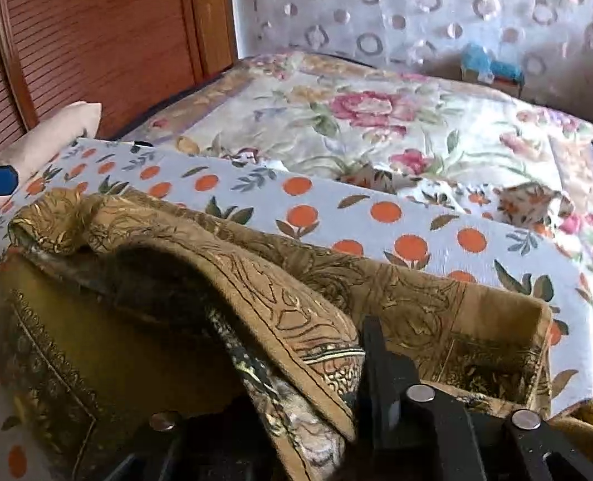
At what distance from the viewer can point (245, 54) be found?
2.024 m

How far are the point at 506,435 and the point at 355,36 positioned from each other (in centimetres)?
200.4

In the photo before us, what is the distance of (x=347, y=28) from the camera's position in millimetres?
1645

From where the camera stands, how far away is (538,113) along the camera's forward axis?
2.899ft

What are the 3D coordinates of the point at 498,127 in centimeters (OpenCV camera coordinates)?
(56.7, -33.0, 83.0)

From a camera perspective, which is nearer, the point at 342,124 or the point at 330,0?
the point at 342,124

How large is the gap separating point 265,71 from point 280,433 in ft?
4.131

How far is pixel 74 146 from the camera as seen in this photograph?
376 millimetres

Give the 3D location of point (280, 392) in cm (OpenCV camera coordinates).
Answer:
(-0.5, 3.8, 8.1)

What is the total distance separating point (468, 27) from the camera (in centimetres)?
134.7

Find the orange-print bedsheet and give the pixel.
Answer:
(403, 218)

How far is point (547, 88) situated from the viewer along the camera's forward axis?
1320mm

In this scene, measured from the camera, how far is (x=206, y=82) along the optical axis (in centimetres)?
109.6

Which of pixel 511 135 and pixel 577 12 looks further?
pixel 577 12

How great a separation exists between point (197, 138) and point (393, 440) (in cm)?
89.9

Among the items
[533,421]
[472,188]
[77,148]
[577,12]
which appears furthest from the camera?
[577,12]

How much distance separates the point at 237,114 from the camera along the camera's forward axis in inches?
37.36

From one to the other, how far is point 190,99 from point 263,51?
4.002ft
